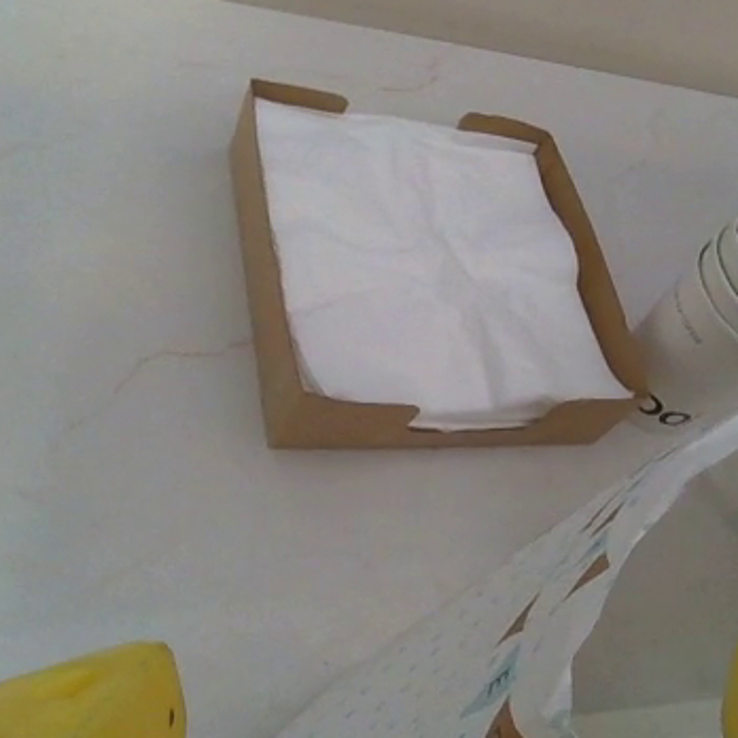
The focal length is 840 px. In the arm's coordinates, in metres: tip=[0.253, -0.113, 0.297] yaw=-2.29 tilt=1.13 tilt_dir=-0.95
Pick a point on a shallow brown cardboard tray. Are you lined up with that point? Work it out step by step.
Shallow brown cardboard tray: at (300, 416)
Going straight down, the gripper lands: below the picture
Gap right in the picture ≈ 0.035 m
Gap up in the picture ≈ 0.189 m
Picture right, in the arm's axes = (cos(yaw), sin(yaw)) = (cos(-2.29), sin(-2.29)) = (-0.659, -0.752)
Picture up, in the arm's axes = (-sin(yaw), cos(yaw)) = (0.752, -0.659)
Move = gap right × picture right + gap up × picture up = 0.035 × (-0.659, -0.752) + 0.189 × (0.752, -0.659) = (0.119, -0.151) m
Target = tip + move = (0.253, -0.113) + (0.119, -0.151) = (0.372, -0.264) m
Length of the move = √(0.119² + (-0.151)²) = 0.192 m
Lined up (within 0.02 m)? 0.192 ≥ 0.02, so no
